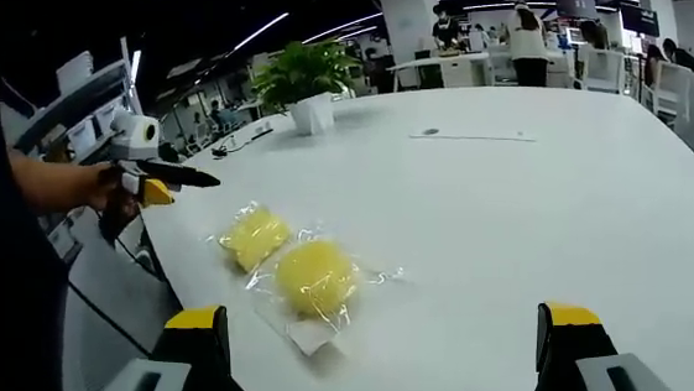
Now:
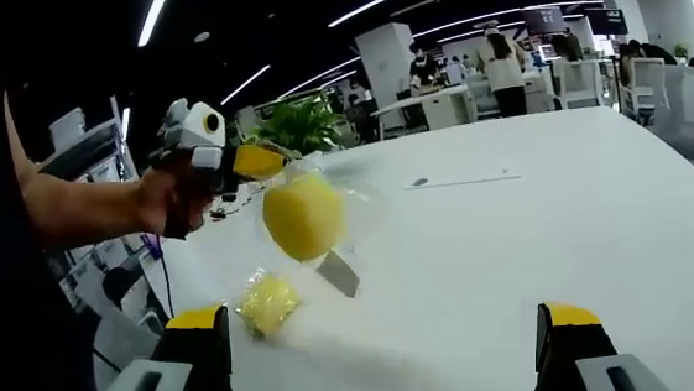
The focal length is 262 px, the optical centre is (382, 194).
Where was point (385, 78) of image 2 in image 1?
[405, 36]
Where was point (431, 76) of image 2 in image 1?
[453, 39]
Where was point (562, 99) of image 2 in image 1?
[583, 84]
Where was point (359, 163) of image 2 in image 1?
[369, 111]
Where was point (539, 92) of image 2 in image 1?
[561, 72]
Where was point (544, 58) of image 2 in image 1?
[571, 41]
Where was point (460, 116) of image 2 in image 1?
[477, 81]
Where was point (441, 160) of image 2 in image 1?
[454, 115]
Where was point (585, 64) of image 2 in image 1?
[612, 55]
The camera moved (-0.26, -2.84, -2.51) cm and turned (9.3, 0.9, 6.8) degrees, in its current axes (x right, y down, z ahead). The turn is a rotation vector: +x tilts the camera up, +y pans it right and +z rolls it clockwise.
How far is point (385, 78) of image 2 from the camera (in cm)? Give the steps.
Same point in image 1: (405, 36)
Lens distortion: too large to triangulate
Depth ≈ 544.1 cm
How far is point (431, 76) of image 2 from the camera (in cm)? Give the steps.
Same point in image 1: (453, 39)
Lens distortion: too large to triangulate
Depth ≈ 392.6 cm
